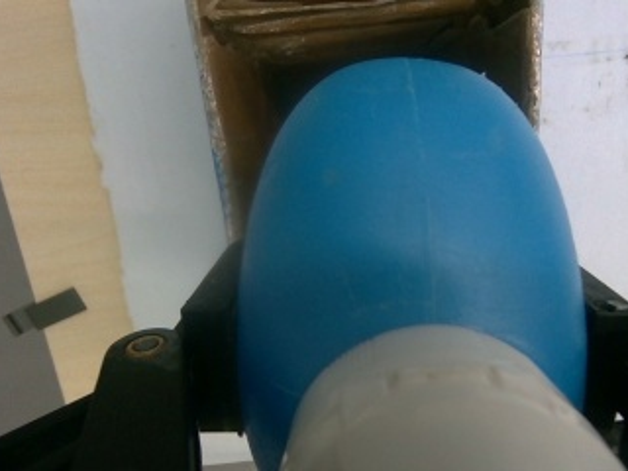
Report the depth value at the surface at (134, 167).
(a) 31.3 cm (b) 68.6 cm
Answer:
a
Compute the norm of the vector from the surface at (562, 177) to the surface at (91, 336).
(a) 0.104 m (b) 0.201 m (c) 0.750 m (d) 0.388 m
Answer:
d
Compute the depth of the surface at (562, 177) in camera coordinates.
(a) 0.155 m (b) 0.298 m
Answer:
b
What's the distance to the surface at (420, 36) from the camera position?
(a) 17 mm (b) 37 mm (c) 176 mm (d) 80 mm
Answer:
c
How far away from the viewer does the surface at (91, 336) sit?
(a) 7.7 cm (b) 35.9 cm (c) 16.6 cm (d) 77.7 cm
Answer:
b
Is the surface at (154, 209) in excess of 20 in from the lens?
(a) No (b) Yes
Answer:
a
